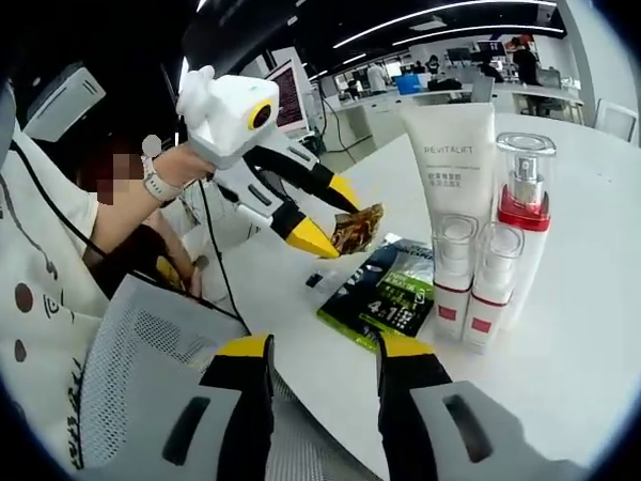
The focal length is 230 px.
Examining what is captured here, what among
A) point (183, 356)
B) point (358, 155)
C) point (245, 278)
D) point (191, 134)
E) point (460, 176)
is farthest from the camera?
point (358, 155)

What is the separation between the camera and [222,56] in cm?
49.7

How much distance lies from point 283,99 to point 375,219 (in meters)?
0.59

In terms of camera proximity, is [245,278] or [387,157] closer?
[245,278]

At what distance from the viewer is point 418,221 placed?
1.061ft

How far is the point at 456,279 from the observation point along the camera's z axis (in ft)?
0.40

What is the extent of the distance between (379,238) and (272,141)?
206 millimetres

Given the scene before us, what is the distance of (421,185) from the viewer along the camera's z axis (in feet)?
1.32

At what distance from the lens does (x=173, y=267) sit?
0.61 m

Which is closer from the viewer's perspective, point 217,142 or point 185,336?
point 217,142

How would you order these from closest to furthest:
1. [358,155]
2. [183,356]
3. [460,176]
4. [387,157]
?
[460,176] → [183,356] → [387,157] → [358,155]

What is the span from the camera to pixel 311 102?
11.137ft

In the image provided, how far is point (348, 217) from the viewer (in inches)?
9.22

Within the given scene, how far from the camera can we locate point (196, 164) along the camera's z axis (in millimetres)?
186

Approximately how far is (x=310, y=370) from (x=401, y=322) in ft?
0.34

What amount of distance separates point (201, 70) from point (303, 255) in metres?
0.30

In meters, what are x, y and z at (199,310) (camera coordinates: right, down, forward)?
(-0.156, 0.090, 0.251)

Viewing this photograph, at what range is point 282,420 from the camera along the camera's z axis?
0.562 ft

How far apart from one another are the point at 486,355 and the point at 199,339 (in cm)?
29.8

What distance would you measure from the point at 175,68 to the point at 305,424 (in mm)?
3877

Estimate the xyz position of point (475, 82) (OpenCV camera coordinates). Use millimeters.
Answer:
(1404, -1428, 1301)

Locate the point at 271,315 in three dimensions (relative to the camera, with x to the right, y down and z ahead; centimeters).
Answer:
(-6.5, 10.1, 28.7)

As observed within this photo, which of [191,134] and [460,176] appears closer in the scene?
[460,176]
